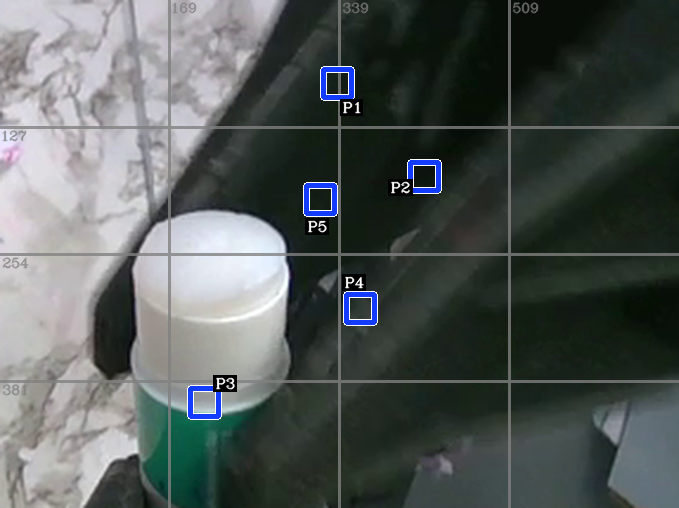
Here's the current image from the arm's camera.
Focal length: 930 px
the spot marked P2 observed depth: 16.1 cm.
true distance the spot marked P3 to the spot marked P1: 4.9 cm.
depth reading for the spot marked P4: 10.6 cm.
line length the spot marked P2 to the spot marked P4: 5.9 cm.
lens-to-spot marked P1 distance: 13.1 cm.
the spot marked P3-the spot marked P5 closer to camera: The spot marked P3.
